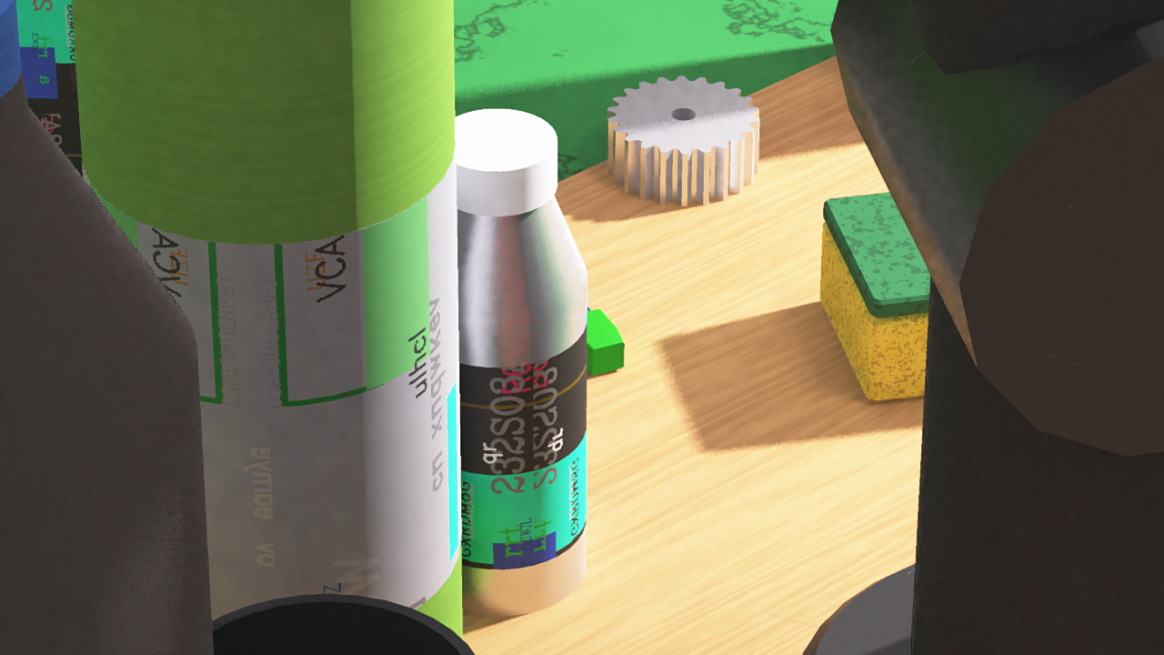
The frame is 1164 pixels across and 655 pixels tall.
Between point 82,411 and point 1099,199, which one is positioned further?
point 1099,199

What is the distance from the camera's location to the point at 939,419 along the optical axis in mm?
1026

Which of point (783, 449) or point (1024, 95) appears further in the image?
point (783, 449)

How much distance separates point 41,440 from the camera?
2.666 ft

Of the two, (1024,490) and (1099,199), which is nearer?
(1099,199)

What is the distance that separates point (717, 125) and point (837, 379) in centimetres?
11.4

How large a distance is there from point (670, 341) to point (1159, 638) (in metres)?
0.27

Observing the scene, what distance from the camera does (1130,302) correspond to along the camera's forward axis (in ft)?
3.14

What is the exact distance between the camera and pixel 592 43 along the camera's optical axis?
1.42 metres

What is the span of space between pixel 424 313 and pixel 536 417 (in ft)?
0.27

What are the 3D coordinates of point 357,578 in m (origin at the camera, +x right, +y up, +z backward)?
(-0.054, -0.060, -1.084)

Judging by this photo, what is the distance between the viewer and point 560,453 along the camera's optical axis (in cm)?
114.6

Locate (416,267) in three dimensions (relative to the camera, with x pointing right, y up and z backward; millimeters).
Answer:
(-39, 14, -1050)

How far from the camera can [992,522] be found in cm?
102.1

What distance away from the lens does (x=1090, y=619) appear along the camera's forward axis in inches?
40.33

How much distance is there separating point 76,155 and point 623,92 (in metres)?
0.17

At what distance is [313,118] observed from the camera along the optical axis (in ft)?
3.31
